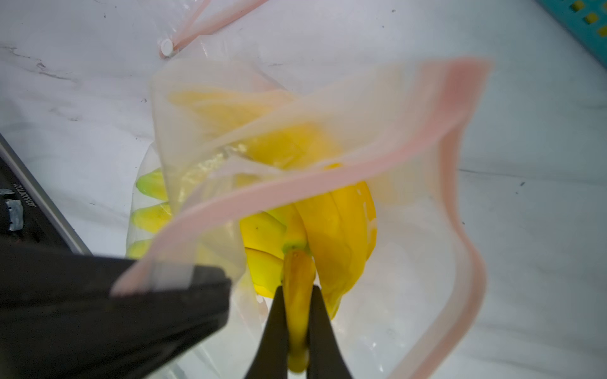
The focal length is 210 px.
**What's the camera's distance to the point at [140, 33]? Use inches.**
9.2 in

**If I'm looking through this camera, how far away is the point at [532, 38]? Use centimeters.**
15.3 cm

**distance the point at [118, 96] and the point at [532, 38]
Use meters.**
0.382 m

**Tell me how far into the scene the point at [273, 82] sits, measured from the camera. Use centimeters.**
19.5 cm

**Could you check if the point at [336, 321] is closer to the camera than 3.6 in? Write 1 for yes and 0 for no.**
0

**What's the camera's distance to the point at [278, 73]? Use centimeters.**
19.4 cm

